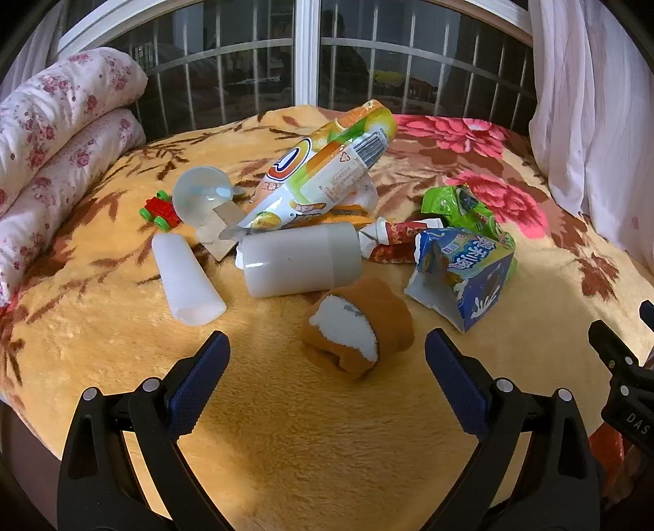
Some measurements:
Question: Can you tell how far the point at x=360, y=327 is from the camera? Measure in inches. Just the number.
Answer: 4.2

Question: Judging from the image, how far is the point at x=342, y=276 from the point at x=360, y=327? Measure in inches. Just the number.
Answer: 2.5

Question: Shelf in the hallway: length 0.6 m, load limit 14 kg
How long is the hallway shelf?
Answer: The hallway shelf is 0.6 m long.

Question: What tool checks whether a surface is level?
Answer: A spirit level

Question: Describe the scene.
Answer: A pile of mixed items, including food packaging, pale plastic containers and a small red and green toy, lies on a yellow-orange floral blanket. Behind it are windows with bars outside, with a white curtain on the right and floral bedding on the left. Black gripper fingers with blue pads reach in from the bottom.

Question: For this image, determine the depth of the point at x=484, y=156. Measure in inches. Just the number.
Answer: 17.6

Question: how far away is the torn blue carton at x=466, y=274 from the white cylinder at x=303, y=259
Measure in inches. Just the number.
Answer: 4.0

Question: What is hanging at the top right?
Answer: A white curtain

